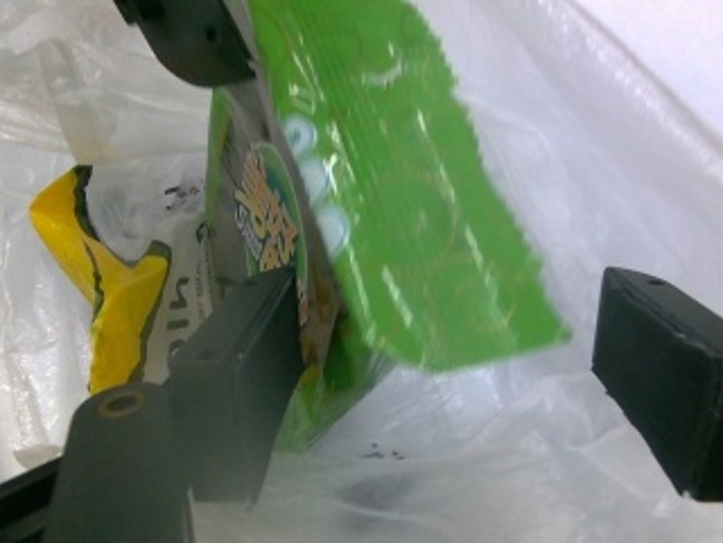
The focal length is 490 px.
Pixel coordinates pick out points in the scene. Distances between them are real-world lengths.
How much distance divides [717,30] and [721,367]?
11.88 inches

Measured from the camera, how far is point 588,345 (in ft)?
0.625

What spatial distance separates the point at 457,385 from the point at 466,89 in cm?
16.5

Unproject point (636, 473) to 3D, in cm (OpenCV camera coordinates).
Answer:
(9.7, 7.2, 16.5)

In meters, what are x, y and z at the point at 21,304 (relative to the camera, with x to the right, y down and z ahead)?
(-0.145, 0.014, 0.224)

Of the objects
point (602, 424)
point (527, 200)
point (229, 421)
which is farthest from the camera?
point (527, 200)

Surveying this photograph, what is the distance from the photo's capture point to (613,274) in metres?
0.090

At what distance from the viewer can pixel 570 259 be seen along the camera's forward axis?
20.9cm

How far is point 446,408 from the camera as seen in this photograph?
18.2cm

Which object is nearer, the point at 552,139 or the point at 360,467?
the point at 360,467

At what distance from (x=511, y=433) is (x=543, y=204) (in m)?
0.107

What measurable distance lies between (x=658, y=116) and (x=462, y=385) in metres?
0.181

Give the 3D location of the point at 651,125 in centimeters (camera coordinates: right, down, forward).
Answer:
(15.0, -7.6, 24.0)

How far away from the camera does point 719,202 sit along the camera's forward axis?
21.6cm

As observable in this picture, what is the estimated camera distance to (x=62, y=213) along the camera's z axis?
15.7 centimetres

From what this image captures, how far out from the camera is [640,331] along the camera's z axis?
0.080 metres

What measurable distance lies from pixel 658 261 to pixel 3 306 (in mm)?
285

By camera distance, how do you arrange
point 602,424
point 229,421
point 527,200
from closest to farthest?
1. point 229,421
2. point 602,424
3. point 527,200

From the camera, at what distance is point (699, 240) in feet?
0.681

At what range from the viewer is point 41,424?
19.9 centimetres

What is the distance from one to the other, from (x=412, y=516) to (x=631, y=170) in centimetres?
18.6

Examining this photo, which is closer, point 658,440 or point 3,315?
point 658,440
